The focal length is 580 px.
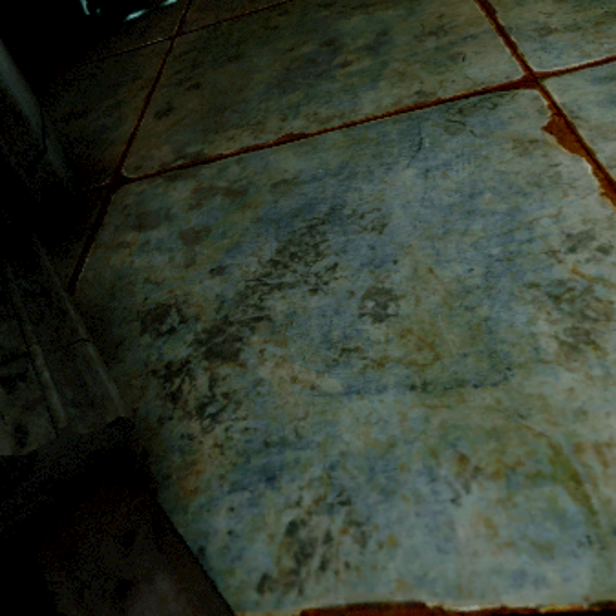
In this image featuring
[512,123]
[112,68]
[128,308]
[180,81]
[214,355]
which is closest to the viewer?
[214,355]

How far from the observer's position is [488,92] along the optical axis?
1407mm

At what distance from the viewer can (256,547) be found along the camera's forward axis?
31.5 inches

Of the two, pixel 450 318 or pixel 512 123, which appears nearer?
pixel 450 318

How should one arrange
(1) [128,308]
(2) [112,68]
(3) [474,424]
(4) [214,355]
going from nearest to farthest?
(3) [474,424] → (4) [214,355] → (1) [128,308] → (2) [112,68]

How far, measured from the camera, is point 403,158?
1.31 meters

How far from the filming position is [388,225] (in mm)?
1168

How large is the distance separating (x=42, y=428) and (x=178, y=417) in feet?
0.72

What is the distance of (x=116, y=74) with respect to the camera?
7.30ft

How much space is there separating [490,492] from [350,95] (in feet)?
3.76

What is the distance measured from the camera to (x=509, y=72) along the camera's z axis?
57.0 inches

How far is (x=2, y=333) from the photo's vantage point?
1.00 m

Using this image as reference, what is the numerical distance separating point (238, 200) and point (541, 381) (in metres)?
0.79

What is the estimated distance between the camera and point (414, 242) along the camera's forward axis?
3.67 ft

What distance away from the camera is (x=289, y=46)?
1.94 metres

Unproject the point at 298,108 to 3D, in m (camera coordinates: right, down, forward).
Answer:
(-0.03, -0.57, 1.61)

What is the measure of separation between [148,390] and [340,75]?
112 centimetres

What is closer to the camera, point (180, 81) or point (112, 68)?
point (180, 81)

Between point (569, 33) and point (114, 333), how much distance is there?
1.34 metres

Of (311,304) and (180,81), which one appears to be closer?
(311,304)

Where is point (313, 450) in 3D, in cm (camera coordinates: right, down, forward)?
(0, 20, 87)

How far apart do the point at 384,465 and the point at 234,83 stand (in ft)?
4.70

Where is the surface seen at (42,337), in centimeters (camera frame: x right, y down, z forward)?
(-47, 5, 101)
